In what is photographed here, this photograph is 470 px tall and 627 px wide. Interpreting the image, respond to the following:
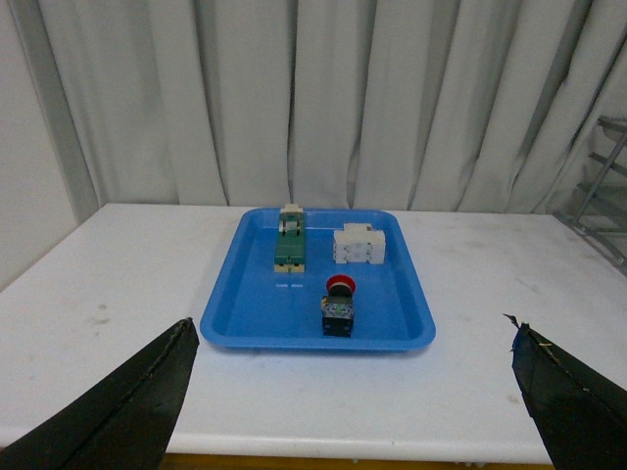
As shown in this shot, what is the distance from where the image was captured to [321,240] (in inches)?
25.56

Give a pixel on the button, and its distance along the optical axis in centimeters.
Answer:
[338, 306], 45.5 centimeters

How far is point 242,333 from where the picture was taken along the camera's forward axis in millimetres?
464

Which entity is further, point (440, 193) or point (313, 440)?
point (440, 193)

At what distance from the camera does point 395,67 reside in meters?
0.61

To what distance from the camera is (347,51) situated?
23.28 inches

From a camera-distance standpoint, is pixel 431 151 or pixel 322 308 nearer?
pixel 322 308

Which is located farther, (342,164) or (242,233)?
(342,164)

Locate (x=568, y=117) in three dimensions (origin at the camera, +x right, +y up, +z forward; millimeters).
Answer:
(420, 204, 637)

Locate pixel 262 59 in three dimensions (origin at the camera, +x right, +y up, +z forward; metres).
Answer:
(-0.079, 0.280, 0.600)

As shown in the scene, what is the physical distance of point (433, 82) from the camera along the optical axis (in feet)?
2.08

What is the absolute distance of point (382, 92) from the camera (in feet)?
2.06

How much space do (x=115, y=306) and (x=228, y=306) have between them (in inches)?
6.02

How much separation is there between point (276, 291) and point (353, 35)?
0.39 metres

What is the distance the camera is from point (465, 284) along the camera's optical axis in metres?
0.56

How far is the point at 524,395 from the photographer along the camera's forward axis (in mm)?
94

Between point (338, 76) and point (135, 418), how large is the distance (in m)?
0.62

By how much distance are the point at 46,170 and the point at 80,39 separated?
0.21 metres
